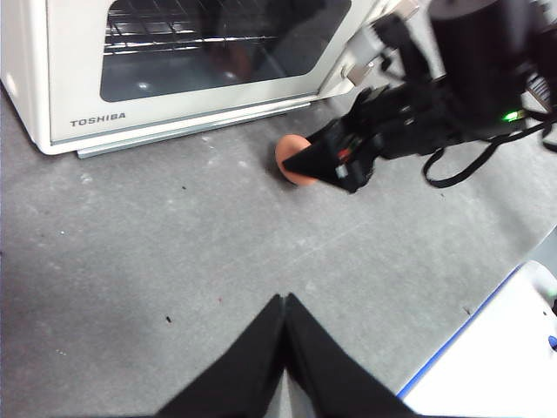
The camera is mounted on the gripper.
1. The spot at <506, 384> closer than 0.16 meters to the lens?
No
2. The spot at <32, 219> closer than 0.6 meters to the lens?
Yes
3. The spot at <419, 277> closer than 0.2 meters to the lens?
No
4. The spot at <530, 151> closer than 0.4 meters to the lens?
No
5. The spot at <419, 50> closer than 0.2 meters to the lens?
No
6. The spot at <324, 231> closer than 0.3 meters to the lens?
No
